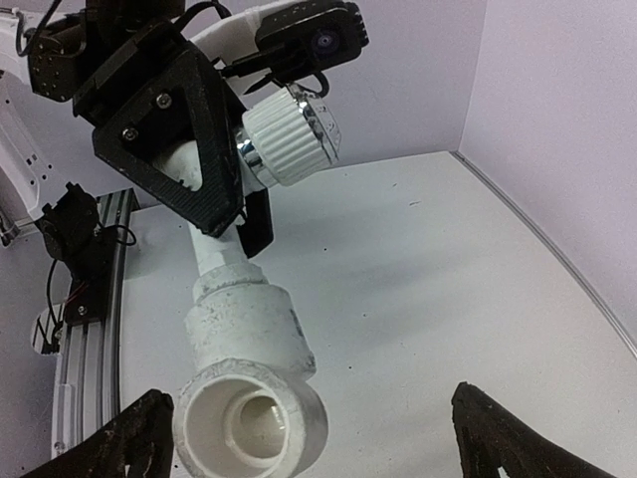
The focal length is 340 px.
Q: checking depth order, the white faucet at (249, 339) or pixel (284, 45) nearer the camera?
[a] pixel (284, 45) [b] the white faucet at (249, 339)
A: b
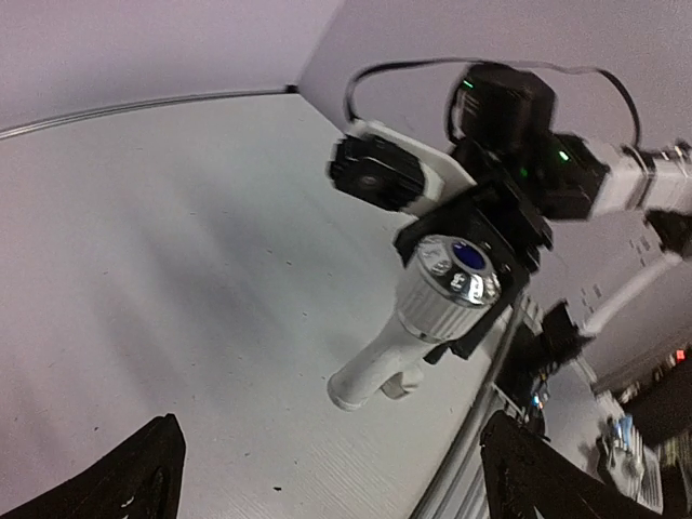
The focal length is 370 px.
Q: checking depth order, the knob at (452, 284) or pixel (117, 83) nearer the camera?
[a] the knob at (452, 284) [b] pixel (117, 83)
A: a
